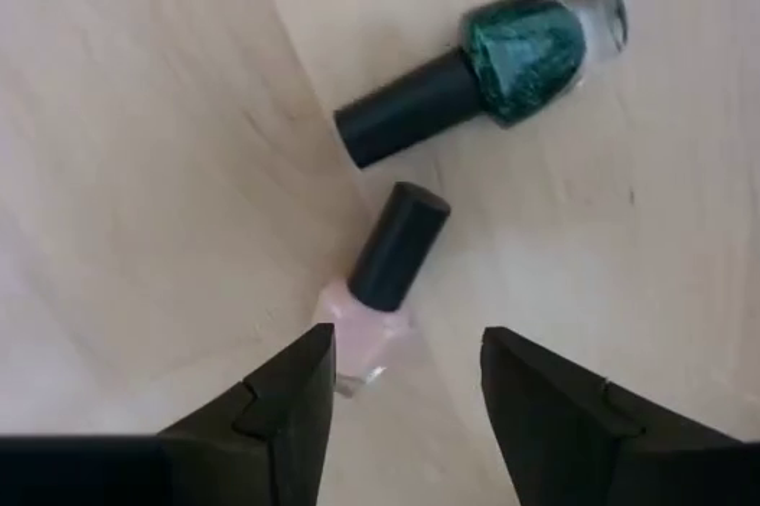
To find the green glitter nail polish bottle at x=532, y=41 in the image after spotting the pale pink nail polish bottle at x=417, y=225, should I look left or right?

right

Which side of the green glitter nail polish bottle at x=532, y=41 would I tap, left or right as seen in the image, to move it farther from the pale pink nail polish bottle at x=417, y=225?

left

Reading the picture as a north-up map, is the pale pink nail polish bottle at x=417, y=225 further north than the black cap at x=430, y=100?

no

